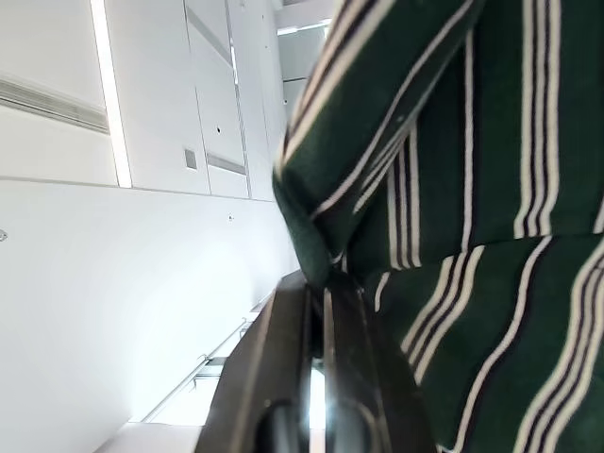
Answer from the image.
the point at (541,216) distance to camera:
100 mm
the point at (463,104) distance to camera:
93 mm
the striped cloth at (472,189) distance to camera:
101 mm
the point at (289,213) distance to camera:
73 mm
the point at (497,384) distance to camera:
99 mm
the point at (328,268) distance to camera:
79 mm
